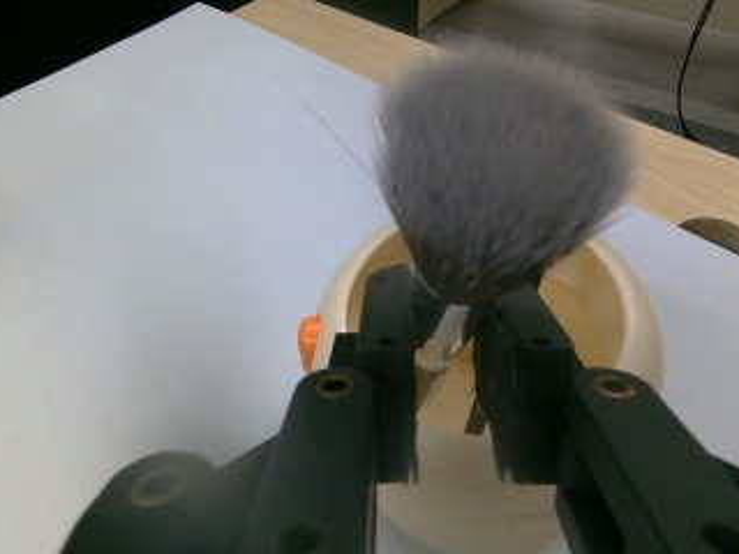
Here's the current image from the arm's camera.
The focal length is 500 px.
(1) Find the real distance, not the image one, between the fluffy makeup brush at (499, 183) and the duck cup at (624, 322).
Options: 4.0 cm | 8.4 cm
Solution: 8.4 cm
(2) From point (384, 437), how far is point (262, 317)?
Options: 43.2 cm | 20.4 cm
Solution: 20.4 cm
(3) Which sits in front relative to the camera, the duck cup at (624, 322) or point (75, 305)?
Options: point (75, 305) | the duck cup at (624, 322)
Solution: the duck cup at (624, 322)
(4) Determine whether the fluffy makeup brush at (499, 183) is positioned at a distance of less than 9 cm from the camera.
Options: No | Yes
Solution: Yes
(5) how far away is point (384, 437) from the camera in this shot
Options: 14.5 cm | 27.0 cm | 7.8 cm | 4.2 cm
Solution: 7.8 cm
